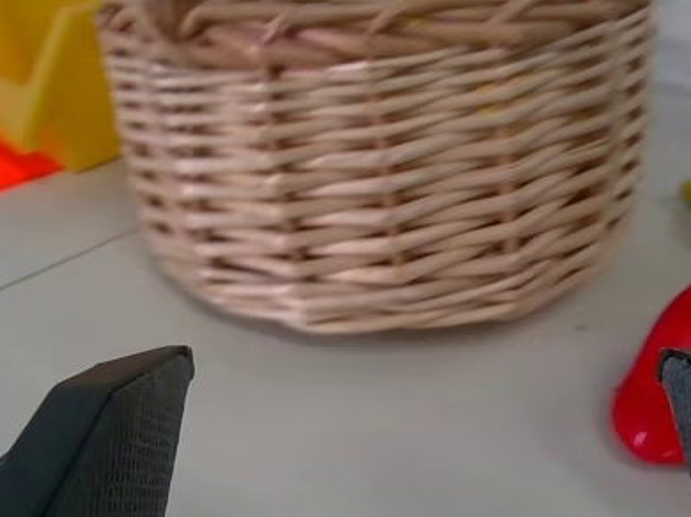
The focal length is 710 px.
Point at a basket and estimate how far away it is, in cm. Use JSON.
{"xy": [381, 124], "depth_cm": 19.7}
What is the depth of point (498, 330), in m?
0.249
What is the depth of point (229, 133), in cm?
20.3
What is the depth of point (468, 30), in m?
0.183
